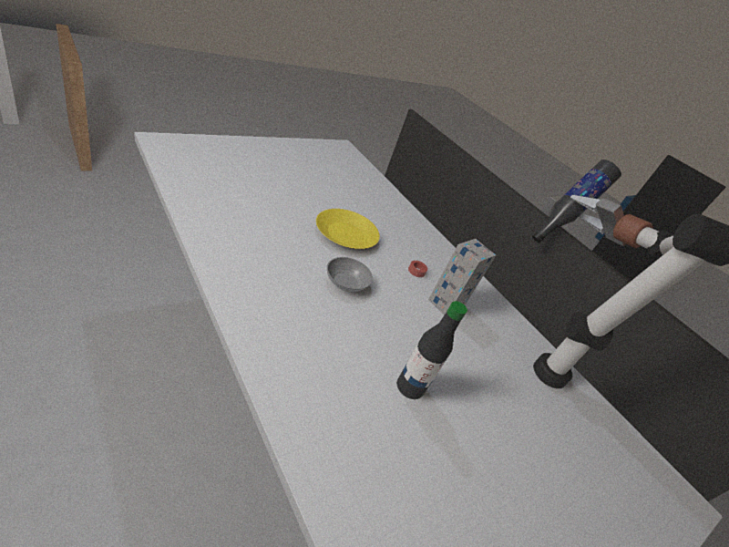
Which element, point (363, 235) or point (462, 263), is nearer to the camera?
point (462, 263)

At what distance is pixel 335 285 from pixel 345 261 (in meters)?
0.09

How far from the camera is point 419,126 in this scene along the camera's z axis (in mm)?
1757

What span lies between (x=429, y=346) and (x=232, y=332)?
1.247 feet

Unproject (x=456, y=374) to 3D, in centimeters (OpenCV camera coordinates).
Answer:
(20.0, 21.8, 94.0)

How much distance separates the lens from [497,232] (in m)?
1.52

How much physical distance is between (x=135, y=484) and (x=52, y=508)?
213 mm

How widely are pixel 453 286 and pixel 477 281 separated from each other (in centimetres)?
6.1

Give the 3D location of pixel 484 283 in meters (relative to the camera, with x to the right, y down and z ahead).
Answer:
(0.342, 0.030, 1.238)

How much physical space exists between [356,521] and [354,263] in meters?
0.59

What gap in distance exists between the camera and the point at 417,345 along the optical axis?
80.2cm

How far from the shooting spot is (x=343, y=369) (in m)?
0.86

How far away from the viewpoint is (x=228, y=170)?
4.216 ft

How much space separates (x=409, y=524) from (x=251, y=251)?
67.2 cm

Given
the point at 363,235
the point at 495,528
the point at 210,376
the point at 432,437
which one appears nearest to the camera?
the point at 495,528

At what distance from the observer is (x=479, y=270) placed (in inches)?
39.56

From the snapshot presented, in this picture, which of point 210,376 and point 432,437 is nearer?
point 432,437

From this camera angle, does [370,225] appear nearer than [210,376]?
Yes

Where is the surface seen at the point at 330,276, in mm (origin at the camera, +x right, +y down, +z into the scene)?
(-79, 7, 1005)

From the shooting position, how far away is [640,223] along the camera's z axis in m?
1.11

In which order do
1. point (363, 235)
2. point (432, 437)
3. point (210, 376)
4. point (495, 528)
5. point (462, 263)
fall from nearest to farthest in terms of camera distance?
point (495, 528)
point (432, 437)
point (462, 263)
point (363, 235)
point (210, 376)

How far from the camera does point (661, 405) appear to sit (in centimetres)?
116.9

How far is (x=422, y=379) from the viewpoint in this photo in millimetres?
813
